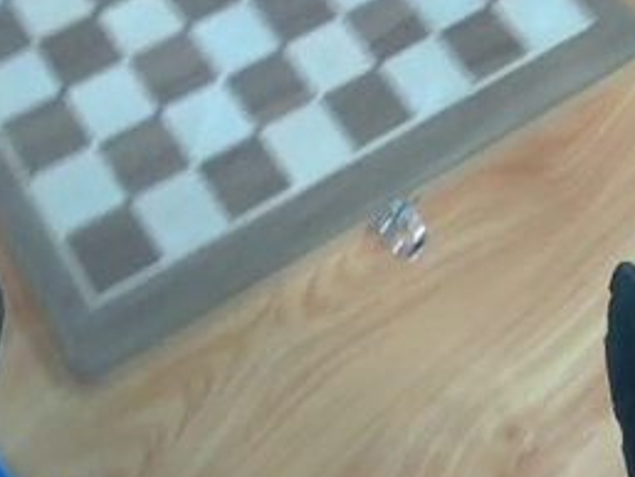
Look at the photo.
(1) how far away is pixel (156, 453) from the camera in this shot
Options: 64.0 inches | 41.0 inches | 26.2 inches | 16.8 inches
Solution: 16.8 inches
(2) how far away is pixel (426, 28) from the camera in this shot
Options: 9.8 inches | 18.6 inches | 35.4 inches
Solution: 18.6 inches
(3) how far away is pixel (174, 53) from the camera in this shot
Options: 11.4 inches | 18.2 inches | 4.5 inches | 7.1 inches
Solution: 18.2 inches
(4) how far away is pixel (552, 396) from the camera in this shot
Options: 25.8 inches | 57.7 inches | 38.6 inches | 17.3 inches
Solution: 17.3 inches
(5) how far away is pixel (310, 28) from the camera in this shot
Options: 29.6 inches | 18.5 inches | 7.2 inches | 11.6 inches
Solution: 18.5 inches
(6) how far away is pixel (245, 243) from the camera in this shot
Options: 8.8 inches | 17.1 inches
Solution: 17.1 inches
